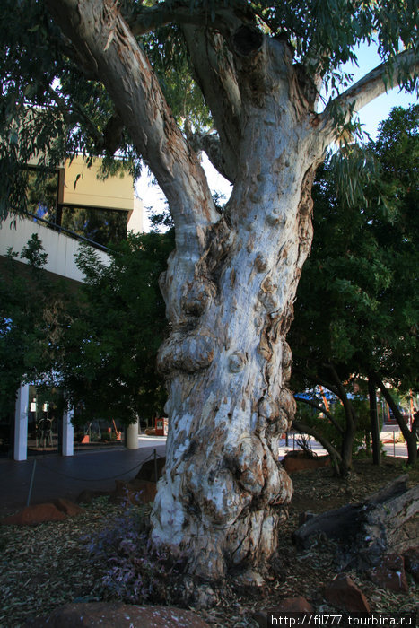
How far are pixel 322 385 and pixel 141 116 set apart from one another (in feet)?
25.7

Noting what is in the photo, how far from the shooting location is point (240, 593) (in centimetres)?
420

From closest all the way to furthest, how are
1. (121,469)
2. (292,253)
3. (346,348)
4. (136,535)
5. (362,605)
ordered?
(362,605) → (136,535) → (292,253) → (346,348) → (121,469)

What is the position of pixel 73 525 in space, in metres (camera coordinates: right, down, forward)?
(-1.84, 2.86, 6.75)

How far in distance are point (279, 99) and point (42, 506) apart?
20.3 ft

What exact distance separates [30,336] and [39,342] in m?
0.28

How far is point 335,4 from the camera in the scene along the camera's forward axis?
15.6ft

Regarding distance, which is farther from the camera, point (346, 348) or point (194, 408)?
point (346, 348)

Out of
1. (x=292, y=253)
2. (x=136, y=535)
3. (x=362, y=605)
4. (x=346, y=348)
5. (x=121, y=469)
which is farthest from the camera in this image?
(x=121, y=469)

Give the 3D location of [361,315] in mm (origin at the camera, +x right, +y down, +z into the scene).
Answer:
(2174, 19, 7156)

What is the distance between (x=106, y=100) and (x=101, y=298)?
381 cm

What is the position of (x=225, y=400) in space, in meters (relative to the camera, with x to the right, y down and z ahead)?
(0.15, 0.79, 4.57)

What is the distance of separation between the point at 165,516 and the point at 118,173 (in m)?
14.4

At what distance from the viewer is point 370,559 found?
4.55 metres

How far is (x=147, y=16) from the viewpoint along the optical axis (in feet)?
18.6

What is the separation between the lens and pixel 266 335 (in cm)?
495

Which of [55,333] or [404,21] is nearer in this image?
[404,21]

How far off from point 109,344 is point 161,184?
2.88 m

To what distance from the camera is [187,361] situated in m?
4.71

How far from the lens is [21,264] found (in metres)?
12.0

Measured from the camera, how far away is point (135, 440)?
69.8ft

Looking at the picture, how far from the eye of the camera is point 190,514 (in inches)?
173
